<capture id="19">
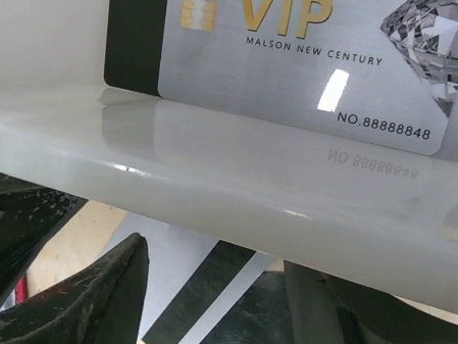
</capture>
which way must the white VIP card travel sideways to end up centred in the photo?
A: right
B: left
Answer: B
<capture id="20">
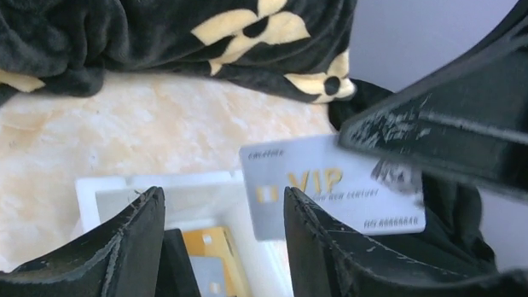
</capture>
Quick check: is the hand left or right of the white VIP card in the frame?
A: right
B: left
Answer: B
